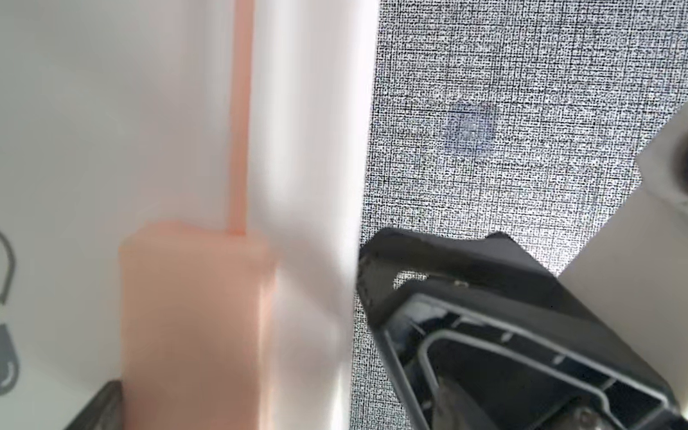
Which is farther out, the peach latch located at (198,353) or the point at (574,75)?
I think the point at (574,75).
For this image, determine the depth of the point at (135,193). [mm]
Around 81 mm.
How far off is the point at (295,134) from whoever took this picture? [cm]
Roughly 7.9 cm.
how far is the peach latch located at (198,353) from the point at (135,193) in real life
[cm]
approx 3.2 cm
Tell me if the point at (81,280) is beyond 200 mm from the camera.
nope
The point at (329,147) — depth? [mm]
Estimated at 81 mm.
